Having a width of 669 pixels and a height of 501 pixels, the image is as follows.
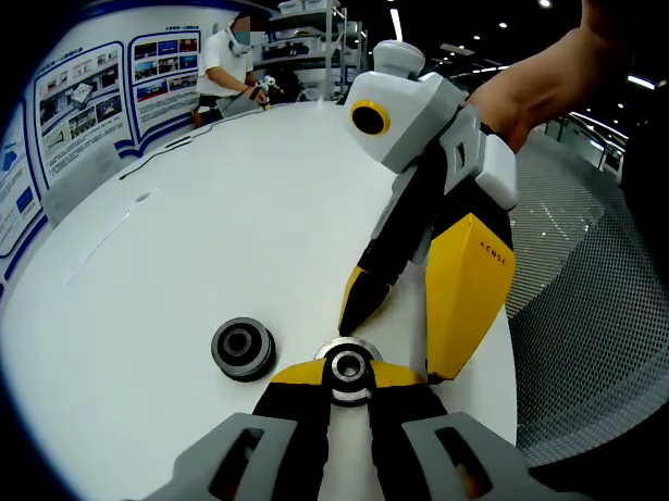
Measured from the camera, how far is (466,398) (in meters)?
0.110

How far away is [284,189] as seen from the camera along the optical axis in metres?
0.317

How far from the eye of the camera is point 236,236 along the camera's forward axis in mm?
239

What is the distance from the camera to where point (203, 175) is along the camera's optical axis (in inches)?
15.25

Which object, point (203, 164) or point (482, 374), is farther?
point (203, 164)

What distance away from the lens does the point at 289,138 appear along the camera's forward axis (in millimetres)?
545

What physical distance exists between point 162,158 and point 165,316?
0.709 meters

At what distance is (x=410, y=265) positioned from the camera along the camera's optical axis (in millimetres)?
204

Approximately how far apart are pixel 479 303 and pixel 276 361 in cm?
12.7

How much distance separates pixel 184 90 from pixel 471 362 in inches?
113.12

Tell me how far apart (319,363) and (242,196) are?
275 millimetres

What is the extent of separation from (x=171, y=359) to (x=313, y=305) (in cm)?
12.5

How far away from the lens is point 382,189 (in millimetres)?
315

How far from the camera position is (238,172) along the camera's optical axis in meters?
0.382

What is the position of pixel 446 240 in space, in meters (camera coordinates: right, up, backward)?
(0.042, 0.004, -0.080)

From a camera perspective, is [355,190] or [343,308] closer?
[343,308]

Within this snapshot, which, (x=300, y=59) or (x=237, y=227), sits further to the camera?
(x=300, y=59)

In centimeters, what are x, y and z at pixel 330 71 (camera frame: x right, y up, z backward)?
(-6.5, 180.7, -180.4)

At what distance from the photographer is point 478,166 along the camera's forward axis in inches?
2.85

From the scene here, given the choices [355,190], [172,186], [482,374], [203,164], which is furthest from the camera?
[203,164]

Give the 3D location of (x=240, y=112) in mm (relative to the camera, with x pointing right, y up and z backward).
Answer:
(-659, 960, -1300)

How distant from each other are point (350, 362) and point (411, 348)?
0.048 meters

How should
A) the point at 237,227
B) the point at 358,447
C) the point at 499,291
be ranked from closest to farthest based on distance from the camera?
the point at 499,291 < the point at 358,447 < the point at 237,227
